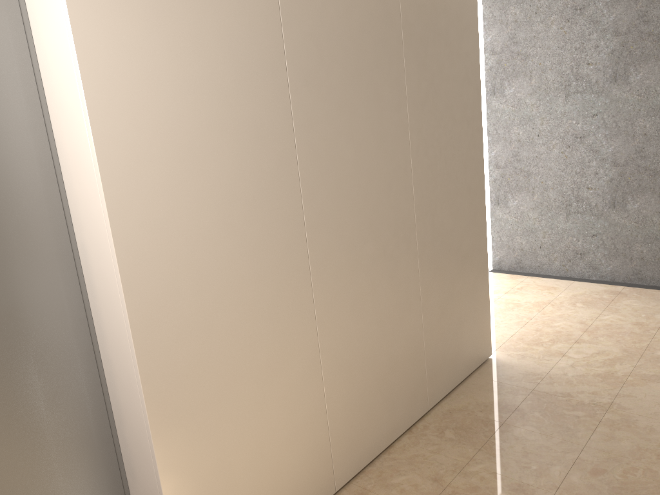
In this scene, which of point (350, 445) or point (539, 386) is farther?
point (539, 386)

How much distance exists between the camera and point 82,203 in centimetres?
170

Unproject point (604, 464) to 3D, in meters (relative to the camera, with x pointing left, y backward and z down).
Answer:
(-1.22, -2.54, 0.97)

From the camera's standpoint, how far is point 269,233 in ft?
6.91

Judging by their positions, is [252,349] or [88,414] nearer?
[88,414]

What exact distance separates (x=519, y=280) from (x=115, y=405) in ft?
13.2

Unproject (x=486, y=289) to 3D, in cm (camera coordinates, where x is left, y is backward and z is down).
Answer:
(-98, -357, 26)

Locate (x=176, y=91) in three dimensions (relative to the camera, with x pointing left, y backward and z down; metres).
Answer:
(0.47, -1.76, -0.48)

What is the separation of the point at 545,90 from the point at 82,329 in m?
4.28

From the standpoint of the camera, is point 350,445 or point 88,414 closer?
point 88,414

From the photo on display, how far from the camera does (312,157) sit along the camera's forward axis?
7.40 ft

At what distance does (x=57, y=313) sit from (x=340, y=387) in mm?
1234

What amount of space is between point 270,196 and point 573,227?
368cm

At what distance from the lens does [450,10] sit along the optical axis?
2.98m

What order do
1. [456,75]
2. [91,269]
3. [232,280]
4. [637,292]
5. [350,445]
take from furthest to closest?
[637,292], [456,75], [350,445], [232,280], [91,269]

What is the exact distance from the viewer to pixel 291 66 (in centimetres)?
213

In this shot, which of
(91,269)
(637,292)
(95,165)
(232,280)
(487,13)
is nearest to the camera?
(95,165)

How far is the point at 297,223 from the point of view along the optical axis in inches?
87.2

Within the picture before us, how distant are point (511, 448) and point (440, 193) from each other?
1.32m

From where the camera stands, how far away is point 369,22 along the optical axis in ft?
8.10

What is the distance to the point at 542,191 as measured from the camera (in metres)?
5.05

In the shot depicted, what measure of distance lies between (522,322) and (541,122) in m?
1.82

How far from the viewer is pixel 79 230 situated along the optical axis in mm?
1750
